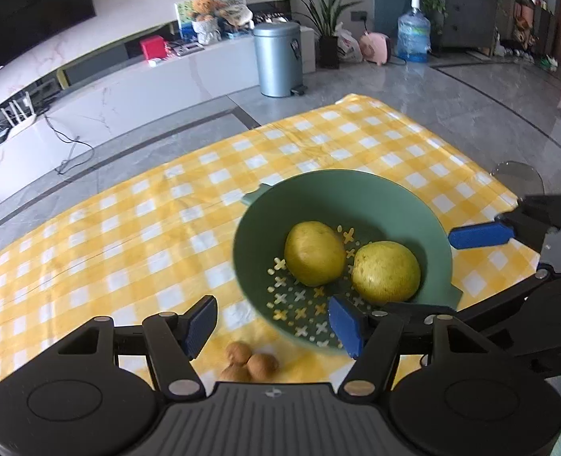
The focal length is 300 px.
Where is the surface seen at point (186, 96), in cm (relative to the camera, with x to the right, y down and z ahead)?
(-51.8, -73.0, 148.7)

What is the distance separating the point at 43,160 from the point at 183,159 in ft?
4.522

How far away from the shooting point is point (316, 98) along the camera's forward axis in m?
1.497

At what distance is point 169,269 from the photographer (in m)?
0.343

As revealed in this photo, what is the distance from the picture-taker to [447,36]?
192.9 cm

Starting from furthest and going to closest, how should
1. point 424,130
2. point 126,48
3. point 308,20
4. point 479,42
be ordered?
point 479,42 → point 308,20 → point 126,48 → point 424,130

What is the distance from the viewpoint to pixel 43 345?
27.1 cm

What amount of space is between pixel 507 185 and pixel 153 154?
1.358 m

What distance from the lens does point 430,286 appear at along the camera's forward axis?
0.824 ft

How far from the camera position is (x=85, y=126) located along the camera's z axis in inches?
50.21

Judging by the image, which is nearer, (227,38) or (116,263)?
(116,263)

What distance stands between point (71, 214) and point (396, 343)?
0.530 m

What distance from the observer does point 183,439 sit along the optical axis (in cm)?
4.3

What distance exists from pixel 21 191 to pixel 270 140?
163.2cm

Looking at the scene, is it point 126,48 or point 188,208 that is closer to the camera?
point 188,208

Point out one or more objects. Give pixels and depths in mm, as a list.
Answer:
- green colander bowl [371, 202]: 324 mm
- yellow checked tablecloth [111, 243]: 377 mm
- metal bin [277, 58]: 1354 mm

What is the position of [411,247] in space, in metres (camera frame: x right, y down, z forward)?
(0.140, 0.020, 0.297)

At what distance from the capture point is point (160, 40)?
1324 millimetres
